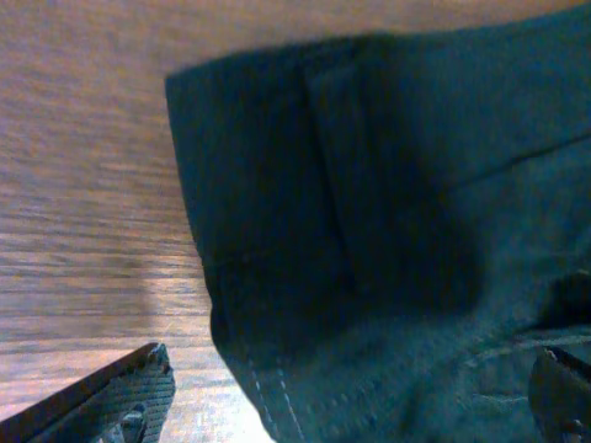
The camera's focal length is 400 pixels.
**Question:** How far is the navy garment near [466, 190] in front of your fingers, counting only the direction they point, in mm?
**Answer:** about 61 millimetres

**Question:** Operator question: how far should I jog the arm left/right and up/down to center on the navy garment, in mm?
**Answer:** 40 millimetres to the right, then 22 millimetres up

